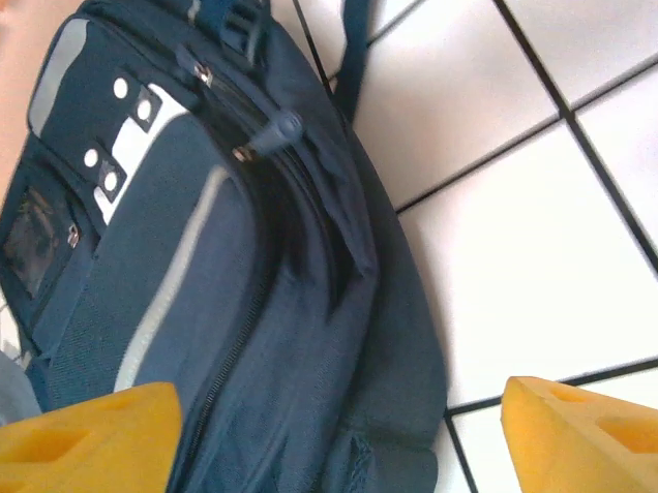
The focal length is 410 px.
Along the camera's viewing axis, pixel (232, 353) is 7.0 in out.
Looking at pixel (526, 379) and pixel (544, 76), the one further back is pixel (544, 76).
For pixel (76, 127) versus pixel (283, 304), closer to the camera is pixel (283, 304).
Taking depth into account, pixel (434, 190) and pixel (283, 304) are 3.7 in apart.
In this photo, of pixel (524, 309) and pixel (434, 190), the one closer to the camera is pixel (524, 309).
